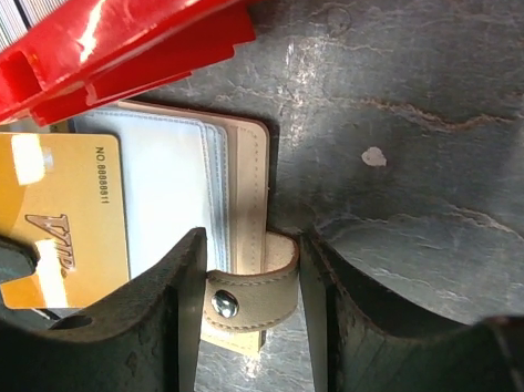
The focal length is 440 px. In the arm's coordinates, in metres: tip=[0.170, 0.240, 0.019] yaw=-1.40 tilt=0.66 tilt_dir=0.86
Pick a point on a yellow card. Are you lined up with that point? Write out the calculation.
Yellow card: at (47, 189)
Spot straight below the gripper: (260, 231)
Error right in the picture ≈ -0.077 m
Error up in the picture ≈ 0.012 m
Picture right, in the arm's axes = (cos(yaw), sin(yaw)) = (cos(-1.40), sin(-1.40)) = (0.170, -0.985)
Picture up, in the arm's axes = (-sin(yaw), cos(yaw)) = (0.985, 0.170)
Move = error right × picture right + error up × picture up = -0.077 × (0.170, -0.985) + 0.012 × (0.985, 0.170) = (-0.001, 0.078) m
New position = tip + move = (0.170, 0.240) + (-0.001, 0.078) = (0.169, 0.318) m
Distance to move = √((-0.001)² + 0.078²) = 0.078 m
Lined up (within 0.02 m)? 0.078 ≥ 0.02, so no
